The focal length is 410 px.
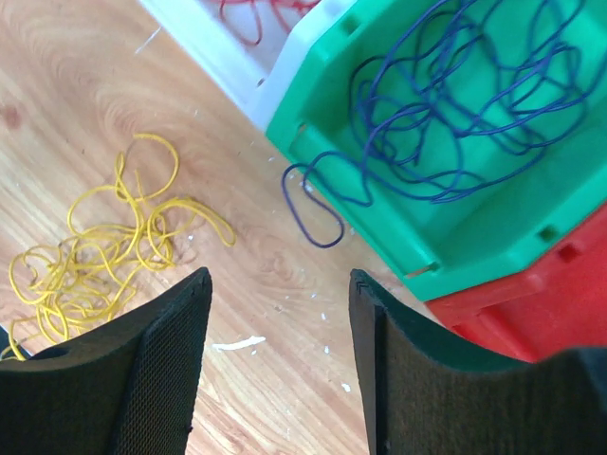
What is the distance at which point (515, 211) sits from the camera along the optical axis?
7.24 inches

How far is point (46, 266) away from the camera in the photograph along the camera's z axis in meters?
0.266

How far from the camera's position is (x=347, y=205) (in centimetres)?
20.7

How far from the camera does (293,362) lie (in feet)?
0.833

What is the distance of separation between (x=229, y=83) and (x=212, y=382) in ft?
0.599

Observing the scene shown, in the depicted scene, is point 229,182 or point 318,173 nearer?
point 318,173

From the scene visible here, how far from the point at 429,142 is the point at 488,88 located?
0.140 feet

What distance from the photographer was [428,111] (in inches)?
9.01

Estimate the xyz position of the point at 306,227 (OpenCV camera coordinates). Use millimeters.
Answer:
(2, 0, 246)

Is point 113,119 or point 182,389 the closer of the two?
point 182,389

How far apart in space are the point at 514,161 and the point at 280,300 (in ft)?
0.511

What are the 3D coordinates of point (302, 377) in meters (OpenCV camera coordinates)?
(-0.001, 0.094, 0.254)

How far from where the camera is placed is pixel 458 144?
22.9 cm

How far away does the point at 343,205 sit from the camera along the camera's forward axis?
20.8 centimetres

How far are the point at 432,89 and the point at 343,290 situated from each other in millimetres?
126

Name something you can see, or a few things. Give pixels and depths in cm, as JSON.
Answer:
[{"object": "green bin", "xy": [506, 227], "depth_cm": 17.8}]

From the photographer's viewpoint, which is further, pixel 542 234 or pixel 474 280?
pixel 474 280

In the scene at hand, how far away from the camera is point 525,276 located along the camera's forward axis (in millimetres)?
160
